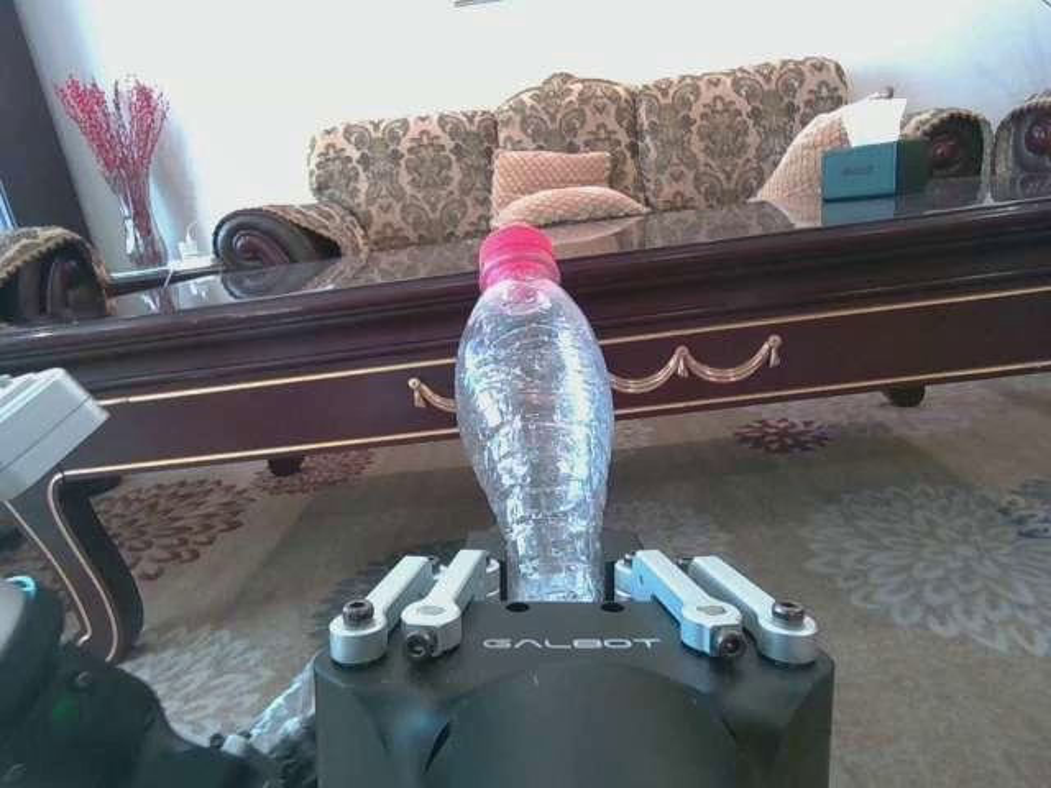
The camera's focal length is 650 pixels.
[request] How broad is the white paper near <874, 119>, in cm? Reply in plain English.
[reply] A gripper closing on the white paper near <874, 119> needs an opening of about 9.5 centimetres.
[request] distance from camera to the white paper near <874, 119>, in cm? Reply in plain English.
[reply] From where the picture was taken, the white paper near <874, 119> is about 105.9 centimetres away.
